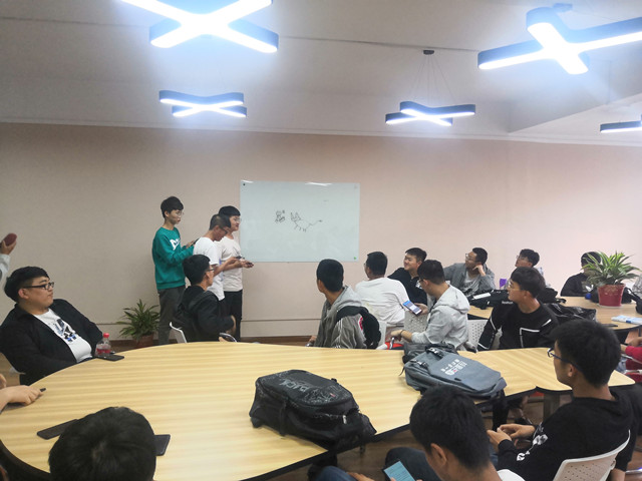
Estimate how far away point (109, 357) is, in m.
2.83
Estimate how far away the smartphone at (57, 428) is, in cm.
197.9
